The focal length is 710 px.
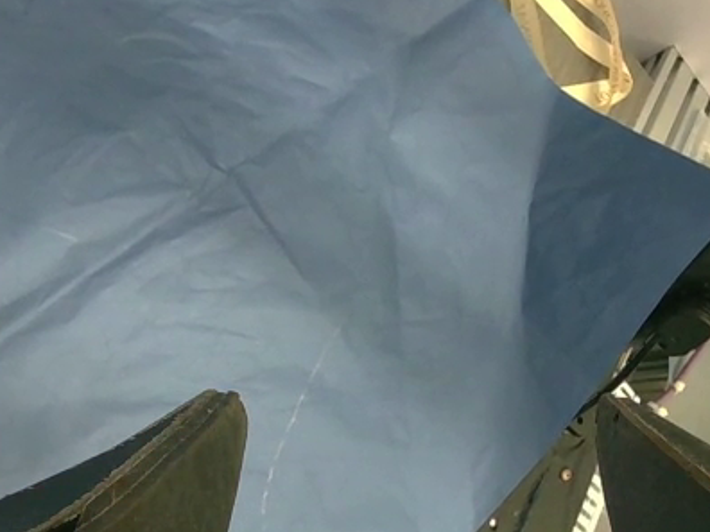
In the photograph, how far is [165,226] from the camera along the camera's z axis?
1.276ft

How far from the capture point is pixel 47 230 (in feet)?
1.18

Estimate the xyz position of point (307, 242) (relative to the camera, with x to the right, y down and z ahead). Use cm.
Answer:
(-2.7, -1.3, 43.0)

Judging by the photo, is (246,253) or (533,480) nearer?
(246,253)

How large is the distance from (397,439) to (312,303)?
0.327ft

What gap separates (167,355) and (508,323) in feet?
0.75

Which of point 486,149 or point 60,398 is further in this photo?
point 486,149

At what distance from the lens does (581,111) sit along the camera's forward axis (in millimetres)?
517

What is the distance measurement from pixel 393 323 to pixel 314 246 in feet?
0.23

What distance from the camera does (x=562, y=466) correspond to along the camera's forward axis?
1.615 ft

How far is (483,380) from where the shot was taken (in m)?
0.47

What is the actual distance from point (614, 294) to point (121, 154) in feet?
1.00

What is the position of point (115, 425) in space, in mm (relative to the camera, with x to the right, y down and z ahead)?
(-117, 79, 355)

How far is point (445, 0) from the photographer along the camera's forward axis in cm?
51.1

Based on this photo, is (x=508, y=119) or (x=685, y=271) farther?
(x=508, y=119)

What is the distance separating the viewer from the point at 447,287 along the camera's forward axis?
47.4cm

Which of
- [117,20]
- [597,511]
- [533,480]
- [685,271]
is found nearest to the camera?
[117,20]

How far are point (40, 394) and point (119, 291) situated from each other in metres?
0.06

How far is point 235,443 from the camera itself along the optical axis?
14.4 cm

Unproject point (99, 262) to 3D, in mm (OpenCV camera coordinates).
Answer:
(-127, -1, 368)

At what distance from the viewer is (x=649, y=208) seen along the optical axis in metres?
0.45

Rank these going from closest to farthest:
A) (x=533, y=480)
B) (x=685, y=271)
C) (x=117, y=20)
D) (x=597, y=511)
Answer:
(x=117, y=20)
(x=685, y=271)
(x=533, y=480)
(x=597, y=511)

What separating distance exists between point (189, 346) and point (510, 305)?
0.22 meters
